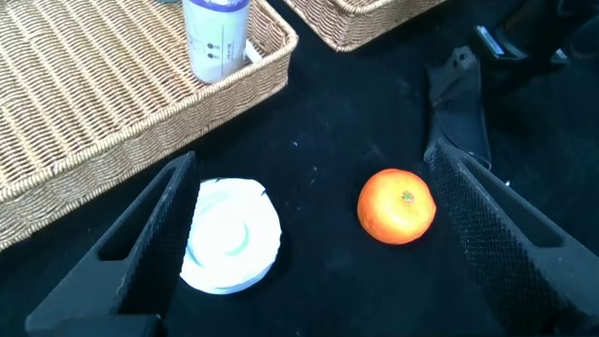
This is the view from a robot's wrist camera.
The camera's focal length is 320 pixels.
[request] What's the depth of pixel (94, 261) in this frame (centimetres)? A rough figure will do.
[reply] Maybe 7 cm.
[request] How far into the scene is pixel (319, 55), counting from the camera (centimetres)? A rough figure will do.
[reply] Depth: 43 cm.
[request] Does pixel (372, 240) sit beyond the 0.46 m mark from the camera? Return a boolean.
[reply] False
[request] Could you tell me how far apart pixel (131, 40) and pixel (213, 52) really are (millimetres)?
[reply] Around 135 mm, point to point.
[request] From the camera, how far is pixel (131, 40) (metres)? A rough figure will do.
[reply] Close to 0.37 m.
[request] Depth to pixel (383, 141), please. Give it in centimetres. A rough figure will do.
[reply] Its depth is about 39 cm.
